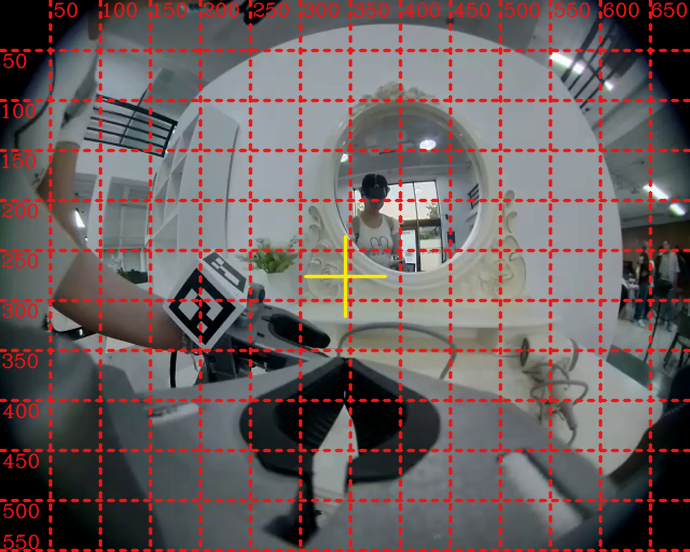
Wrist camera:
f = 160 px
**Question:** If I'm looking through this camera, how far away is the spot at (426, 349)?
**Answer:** About 36.7 cm.

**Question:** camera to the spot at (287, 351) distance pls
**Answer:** About 16.0 cm.

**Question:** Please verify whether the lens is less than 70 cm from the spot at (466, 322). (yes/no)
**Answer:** Yes.

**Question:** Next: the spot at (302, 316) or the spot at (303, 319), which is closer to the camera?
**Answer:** The spot at (303, 319).

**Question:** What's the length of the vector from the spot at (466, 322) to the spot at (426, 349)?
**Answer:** About 12.5 cm.

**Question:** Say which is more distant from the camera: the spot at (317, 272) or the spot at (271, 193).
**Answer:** The spot at (271, 193).

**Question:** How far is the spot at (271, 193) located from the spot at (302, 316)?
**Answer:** About 52.1 cm.

